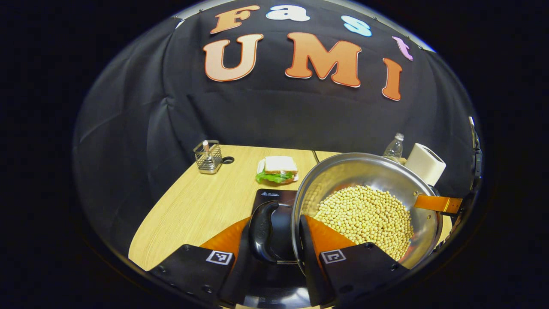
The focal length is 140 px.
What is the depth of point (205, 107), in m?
0.61
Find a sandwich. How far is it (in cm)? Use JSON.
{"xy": [279, 171], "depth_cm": 42.8}
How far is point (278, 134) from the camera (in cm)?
66.9
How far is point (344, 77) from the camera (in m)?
0.46
